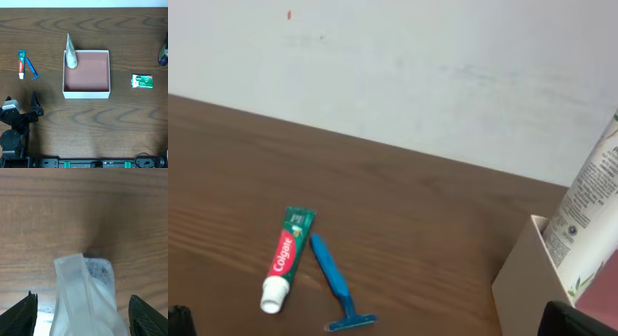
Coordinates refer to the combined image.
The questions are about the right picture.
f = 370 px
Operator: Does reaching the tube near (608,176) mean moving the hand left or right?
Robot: I'd say right.
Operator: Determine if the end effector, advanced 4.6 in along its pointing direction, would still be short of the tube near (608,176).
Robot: Yes.
